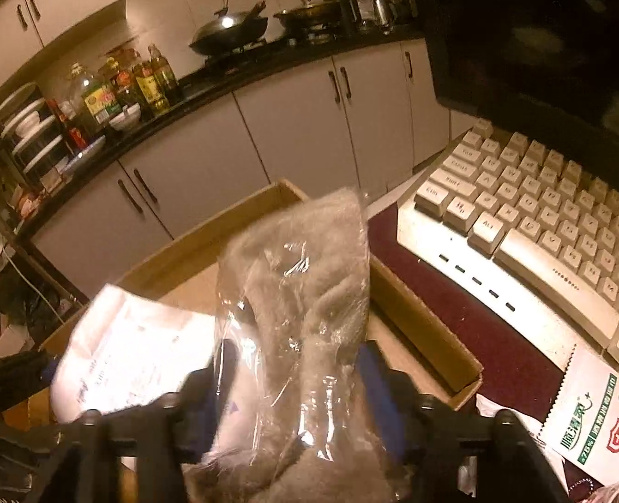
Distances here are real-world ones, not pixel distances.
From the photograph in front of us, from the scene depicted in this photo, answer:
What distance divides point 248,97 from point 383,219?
740 millimetres

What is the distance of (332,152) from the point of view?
1.05 meters

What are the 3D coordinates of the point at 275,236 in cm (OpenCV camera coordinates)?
(-1.9, -0.9, 16.0)

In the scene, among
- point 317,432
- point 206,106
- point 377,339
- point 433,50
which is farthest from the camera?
point 206,106

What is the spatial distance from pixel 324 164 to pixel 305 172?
0.286 feet

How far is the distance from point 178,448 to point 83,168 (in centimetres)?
87.0

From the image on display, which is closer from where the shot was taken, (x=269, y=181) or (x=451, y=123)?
(x=269, y=181)

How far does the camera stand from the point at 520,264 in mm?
141

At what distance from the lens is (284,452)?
0.08m

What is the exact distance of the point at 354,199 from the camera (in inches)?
6.40

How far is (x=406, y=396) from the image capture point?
0.254 ft

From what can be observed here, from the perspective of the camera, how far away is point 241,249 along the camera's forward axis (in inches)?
6.31

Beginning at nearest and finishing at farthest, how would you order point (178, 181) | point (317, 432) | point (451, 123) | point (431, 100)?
1. point (317, 432)
2. point (178, 181)
3. point (431, 100)
4. point (451, 123)

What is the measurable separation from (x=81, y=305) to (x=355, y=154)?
3.967ft

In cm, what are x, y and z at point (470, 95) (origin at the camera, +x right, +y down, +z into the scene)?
(15.2, -15.0, 20.6)

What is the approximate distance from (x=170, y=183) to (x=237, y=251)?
741 mm

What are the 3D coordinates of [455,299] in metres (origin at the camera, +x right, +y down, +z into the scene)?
(0.094, 0.029, 0.163)

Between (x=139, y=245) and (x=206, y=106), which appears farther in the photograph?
(x=139, y=245)

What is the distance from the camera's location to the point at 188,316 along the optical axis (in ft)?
0.53

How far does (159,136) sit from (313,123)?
522 mm

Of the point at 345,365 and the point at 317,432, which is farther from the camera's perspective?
the point at 345,365

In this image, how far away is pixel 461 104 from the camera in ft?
0.73

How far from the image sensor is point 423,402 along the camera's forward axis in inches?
2.86
